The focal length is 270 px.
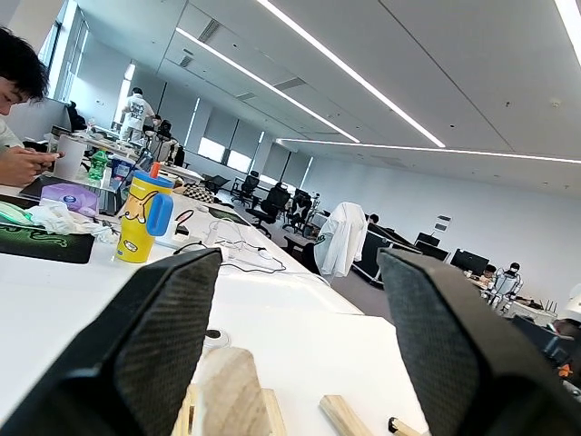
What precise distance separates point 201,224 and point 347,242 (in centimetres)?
129.3

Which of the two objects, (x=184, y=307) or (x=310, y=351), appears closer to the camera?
(x=184, y=307)

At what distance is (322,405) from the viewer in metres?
0.419

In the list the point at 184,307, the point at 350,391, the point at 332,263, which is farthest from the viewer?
the point at 332,263

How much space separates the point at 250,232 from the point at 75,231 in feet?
2.905

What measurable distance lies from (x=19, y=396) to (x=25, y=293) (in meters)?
0.215

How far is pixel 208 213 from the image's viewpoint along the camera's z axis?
1591 millimetres

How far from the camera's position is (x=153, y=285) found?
65 millimetres

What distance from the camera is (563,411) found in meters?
0.042

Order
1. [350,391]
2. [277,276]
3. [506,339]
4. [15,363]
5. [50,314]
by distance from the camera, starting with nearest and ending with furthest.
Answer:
[506,339] → [15,363] → [50,314] → [350,391] → [277,276]

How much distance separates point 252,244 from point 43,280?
2.683ft

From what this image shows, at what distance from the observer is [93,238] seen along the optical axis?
0.698 meters

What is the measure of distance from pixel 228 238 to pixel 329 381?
823 millimetres

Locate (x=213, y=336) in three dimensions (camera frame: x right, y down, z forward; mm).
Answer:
(-146, 173, 485)

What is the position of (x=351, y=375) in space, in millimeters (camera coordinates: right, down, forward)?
(108, 269, 539)

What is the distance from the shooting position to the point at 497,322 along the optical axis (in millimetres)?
57

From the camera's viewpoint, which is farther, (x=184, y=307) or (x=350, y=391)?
(x=350, y=391)

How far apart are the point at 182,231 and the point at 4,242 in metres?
0.462

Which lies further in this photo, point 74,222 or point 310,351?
point 74,222

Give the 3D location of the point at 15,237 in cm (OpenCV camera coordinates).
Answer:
(-57.9, -0.2, 56.2)

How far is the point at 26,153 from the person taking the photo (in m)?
0.844

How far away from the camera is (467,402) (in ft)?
0.178

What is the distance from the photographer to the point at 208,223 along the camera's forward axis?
1.332 metres
